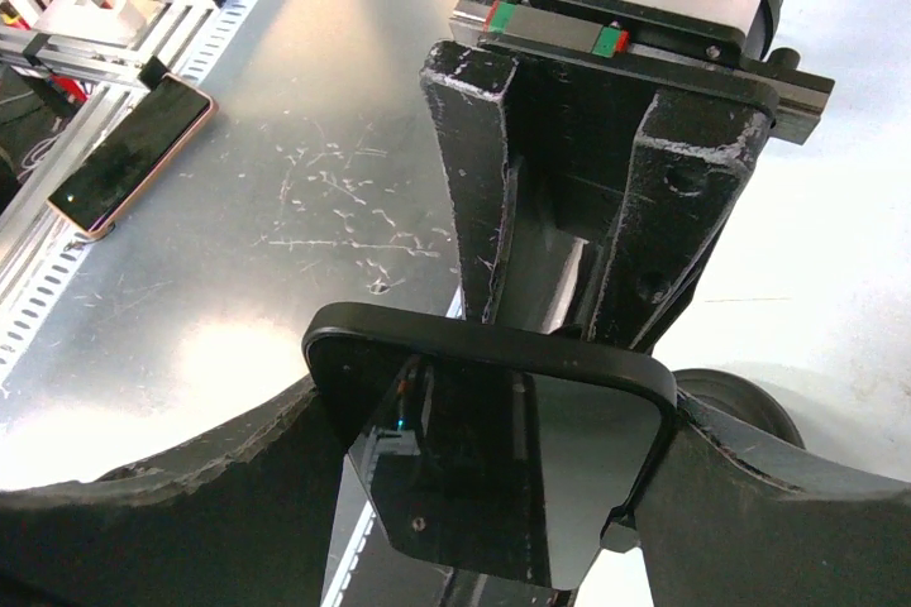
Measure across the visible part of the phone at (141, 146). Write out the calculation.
Actual span ≈ 16.3 cm
Edge pixels: (70, 222), (195, 90)
Apparent span = √((195 - 70)² + (222 - 90)²) = 182 px
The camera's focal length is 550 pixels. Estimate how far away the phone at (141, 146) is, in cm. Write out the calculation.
Distance from the camera = focal length · actual span / apparent span = 550 · 16.3 / 182 = 49.3 cm
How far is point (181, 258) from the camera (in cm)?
45.3
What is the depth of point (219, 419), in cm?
39.0
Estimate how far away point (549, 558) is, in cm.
14.7
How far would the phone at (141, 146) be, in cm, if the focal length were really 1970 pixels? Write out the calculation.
Distance from the camera = focal length · actual span / apparent span = 1970 · 16.3 / 182 = 176.4 cm
